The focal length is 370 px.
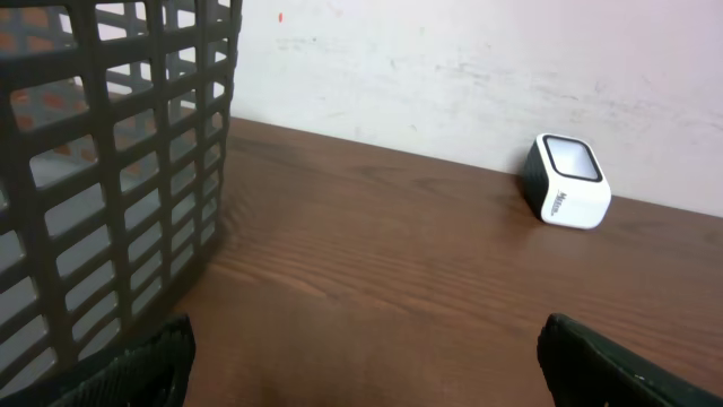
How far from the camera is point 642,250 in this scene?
0.47m

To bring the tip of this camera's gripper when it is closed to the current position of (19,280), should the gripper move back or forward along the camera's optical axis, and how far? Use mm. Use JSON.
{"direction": "forward", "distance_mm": 37}

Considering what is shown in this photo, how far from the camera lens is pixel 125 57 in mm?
143

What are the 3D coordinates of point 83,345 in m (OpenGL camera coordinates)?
(-0.141, -0.071, -0.182)

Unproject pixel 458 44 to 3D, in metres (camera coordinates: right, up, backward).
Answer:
(0.134, 0.228, -0.524)

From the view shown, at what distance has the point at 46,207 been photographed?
0.436ft

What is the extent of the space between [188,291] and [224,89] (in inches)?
6.37

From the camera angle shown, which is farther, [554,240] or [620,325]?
[554,240]

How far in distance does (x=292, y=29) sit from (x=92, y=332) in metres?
0.47

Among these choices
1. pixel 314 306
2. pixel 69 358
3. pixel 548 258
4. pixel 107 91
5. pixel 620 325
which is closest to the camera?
pixel 107 91

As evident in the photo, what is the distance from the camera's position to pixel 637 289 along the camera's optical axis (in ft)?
1.31

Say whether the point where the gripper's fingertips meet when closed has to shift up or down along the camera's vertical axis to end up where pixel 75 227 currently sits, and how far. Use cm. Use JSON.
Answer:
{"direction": "up", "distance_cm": 2.4}

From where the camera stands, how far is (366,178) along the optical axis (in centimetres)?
50.6

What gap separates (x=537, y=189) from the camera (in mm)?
502

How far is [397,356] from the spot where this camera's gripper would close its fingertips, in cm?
20.0

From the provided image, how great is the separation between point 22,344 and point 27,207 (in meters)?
0.06

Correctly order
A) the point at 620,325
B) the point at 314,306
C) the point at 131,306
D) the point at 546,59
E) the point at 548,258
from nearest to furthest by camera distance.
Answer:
the point at 131,306
the point at 314,306
the point at 620,325
the point at 548,258
the point at 546,59

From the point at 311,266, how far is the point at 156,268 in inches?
5.57

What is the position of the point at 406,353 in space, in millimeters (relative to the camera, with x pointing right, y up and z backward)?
(32, -114, -280)

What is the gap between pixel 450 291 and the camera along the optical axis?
0.35 meters

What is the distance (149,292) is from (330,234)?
0.19 meters

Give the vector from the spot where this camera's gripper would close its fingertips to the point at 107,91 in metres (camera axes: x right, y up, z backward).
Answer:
(-0.099, 0.077, -0.046)

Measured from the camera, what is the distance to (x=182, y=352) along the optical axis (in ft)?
0.32

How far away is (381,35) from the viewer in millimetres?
527

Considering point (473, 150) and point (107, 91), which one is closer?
point (107, 91)

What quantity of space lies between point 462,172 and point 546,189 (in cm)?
13.8

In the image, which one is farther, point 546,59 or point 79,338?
point 546,59
